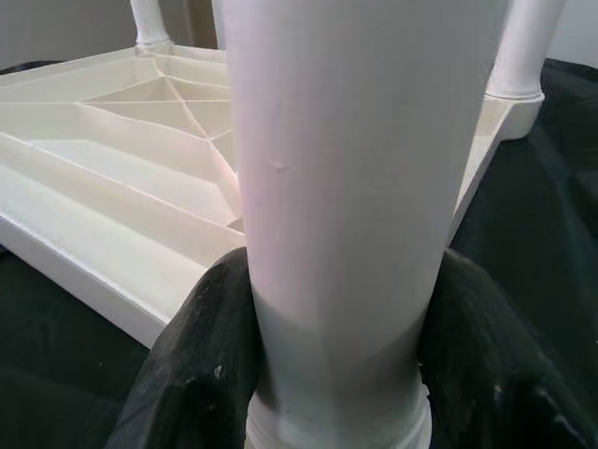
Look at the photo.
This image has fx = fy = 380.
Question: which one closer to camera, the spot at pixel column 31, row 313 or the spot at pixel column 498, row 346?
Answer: The spot at pixel column 498, row 346.

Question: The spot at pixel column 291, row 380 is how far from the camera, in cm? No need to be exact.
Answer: 7cm.

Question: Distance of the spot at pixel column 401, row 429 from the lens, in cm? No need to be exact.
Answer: 8cm.

